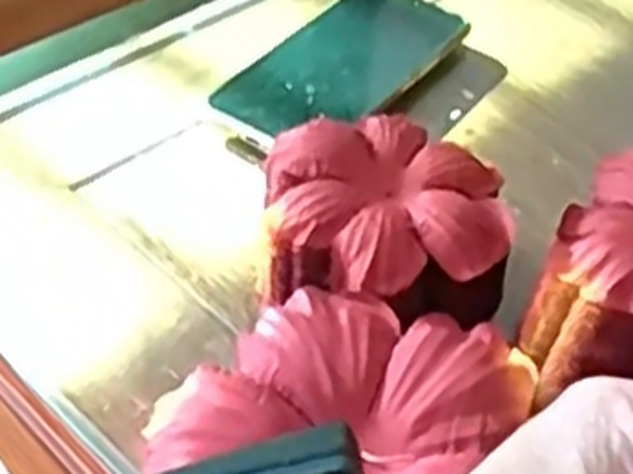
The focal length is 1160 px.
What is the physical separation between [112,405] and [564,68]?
1.108 ft

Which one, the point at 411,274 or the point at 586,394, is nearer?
the point at 586,394

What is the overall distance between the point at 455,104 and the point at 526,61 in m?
0.072

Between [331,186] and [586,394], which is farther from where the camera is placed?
[331,186]

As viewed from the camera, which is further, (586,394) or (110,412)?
(110,412)

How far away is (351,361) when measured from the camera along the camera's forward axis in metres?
0.413

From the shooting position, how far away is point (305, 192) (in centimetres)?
48.0

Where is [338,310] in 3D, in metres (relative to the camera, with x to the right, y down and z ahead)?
(0.008, 0.027, 0.429)

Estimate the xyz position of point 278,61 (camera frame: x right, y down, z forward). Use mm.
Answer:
(-20, -92, 609)

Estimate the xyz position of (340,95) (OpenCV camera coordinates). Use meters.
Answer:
(0.012, -0.073, 0.603)

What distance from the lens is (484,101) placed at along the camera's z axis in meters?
0.627

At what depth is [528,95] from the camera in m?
0.643

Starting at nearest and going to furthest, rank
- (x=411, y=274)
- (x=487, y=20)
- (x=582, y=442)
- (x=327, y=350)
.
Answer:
(x=582, y=442) < (x=327, y=350) < (x=411, y=274) < (x=487, y=20)

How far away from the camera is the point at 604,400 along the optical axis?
10.78 inches

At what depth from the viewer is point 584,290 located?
425 mm

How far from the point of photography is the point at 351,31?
63.1 centimetres

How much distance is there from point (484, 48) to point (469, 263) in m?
0.237

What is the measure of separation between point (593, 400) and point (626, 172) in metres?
0.212

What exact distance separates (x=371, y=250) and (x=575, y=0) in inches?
12.50

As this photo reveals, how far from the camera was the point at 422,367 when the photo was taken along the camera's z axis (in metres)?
0.413

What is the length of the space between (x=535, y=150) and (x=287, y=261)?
0.197 meters

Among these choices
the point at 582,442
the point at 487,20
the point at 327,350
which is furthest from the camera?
the point at 487,20

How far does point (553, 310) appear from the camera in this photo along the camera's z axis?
44.1 centimetres
